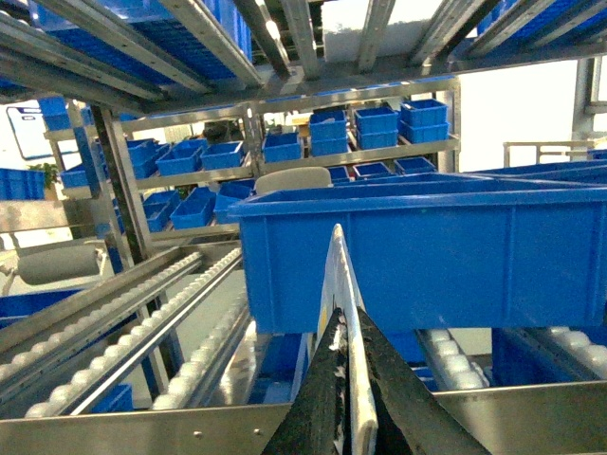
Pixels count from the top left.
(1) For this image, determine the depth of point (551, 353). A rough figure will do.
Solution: ~46 centimeters
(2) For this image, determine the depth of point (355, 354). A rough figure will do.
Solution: ~8 centimeters
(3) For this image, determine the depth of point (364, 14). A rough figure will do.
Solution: ~82 centimeters
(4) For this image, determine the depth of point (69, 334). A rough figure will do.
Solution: ~70 centimeters
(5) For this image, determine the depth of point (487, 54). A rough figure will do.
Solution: ~104 centimeters
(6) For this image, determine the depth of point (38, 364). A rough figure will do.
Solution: ~61 centimeters
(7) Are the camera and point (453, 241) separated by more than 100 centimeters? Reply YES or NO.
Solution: NO
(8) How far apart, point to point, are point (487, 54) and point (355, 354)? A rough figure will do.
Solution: ~119 centimeters
